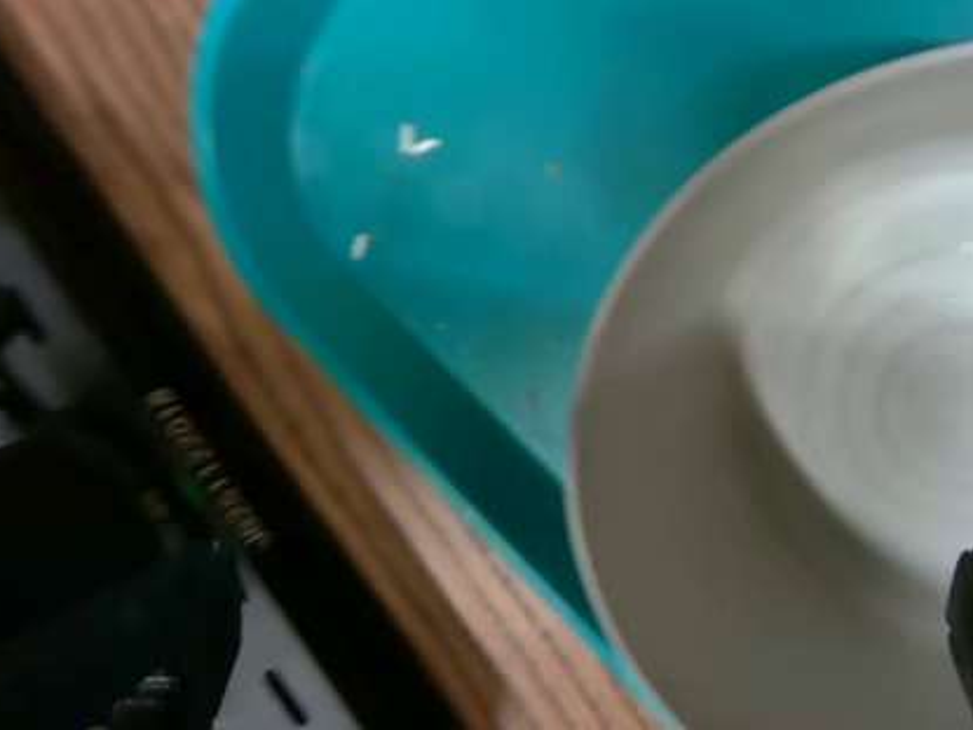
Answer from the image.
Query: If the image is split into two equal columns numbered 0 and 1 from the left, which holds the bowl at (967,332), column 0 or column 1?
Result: column 1
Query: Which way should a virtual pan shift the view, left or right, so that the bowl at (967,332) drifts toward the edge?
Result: left
